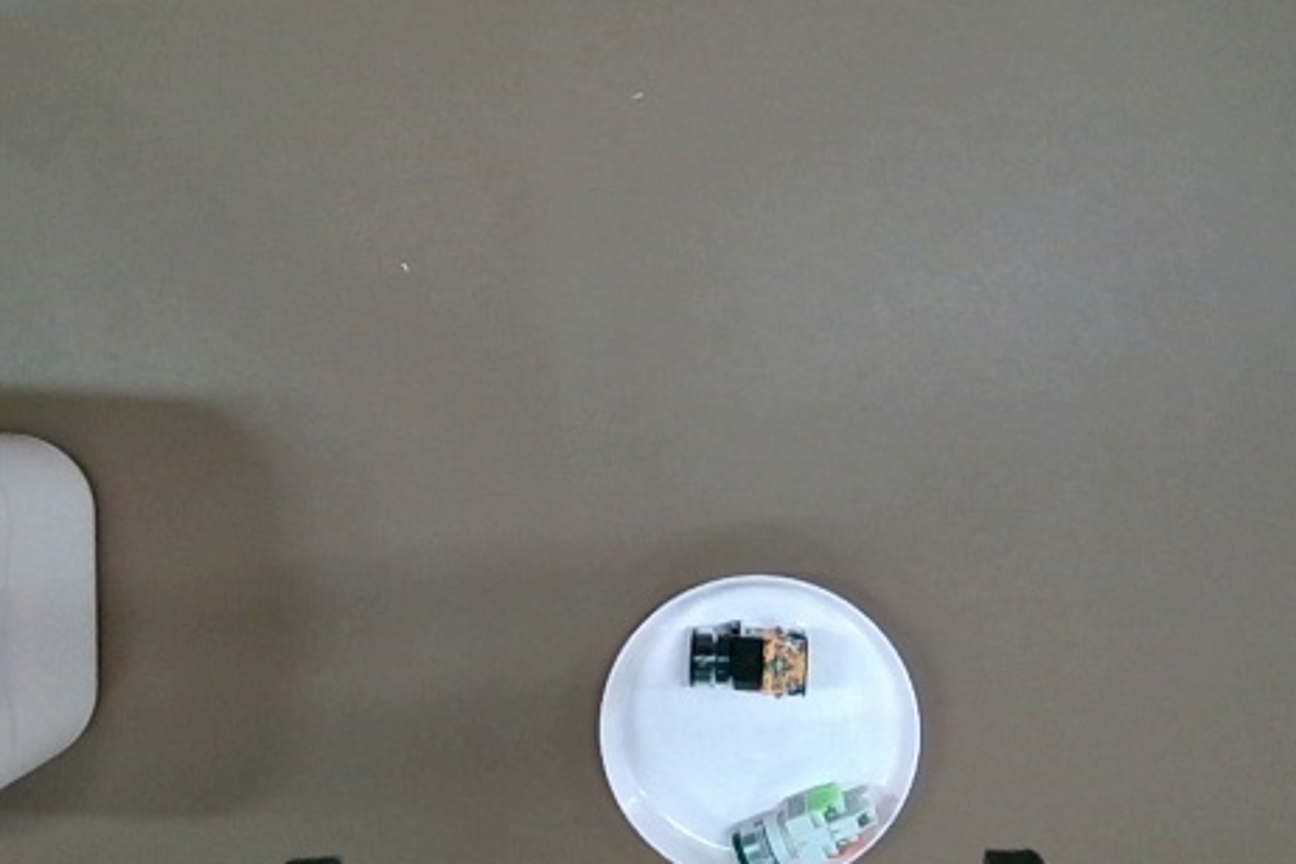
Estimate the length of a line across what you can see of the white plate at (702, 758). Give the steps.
Physical size ≈ 18.4 cm
Opposite edges: (601, 732), (918, 732)
Size in the image = 918 - 601 = 317 px
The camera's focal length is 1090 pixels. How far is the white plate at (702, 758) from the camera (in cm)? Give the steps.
Depth = focal length · physical size / size in the image = 1090 · 18.4 / 317 = 63.3 cm
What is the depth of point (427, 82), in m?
0.624
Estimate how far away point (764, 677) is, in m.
0.609
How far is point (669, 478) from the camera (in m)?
0.633
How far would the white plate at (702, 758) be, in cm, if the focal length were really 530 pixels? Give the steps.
Depth = focal length · physical size / size in the image = 530 · 18.4 / 317 = 30.8 cm
